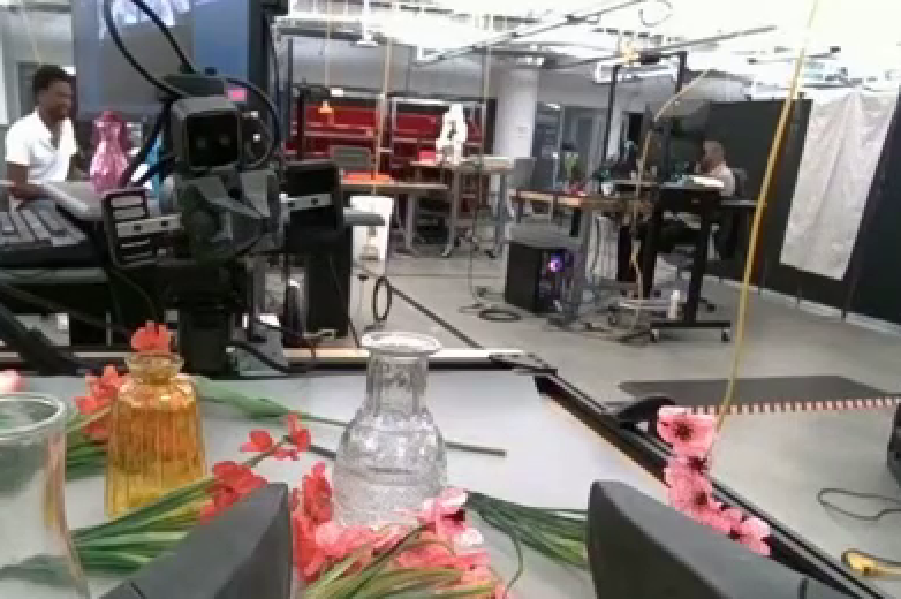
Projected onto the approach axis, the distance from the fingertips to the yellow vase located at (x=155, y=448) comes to 32 centimetres.
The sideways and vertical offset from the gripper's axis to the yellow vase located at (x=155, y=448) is 14 centimetres left and 14 centimetres down.
